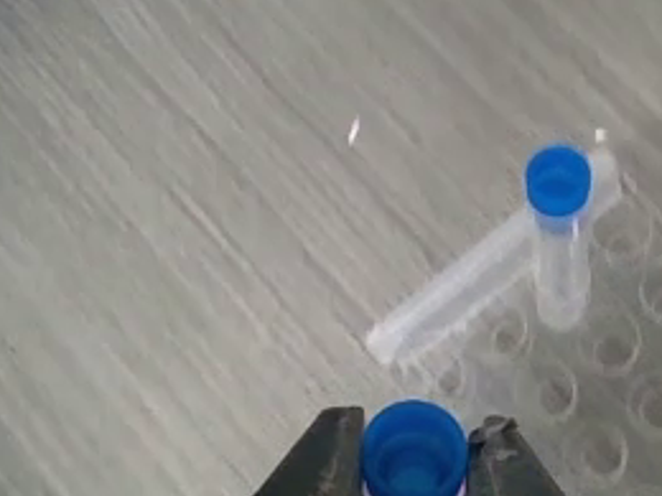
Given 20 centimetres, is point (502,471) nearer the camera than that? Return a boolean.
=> True
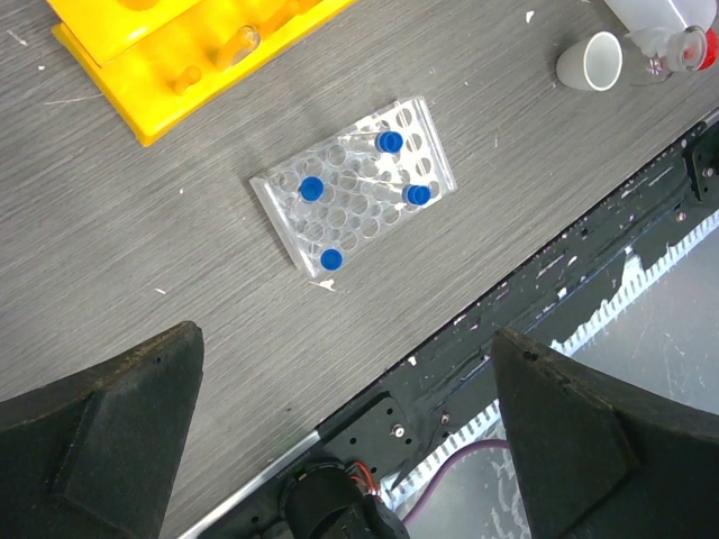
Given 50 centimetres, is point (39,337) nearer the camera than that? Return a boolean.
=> True
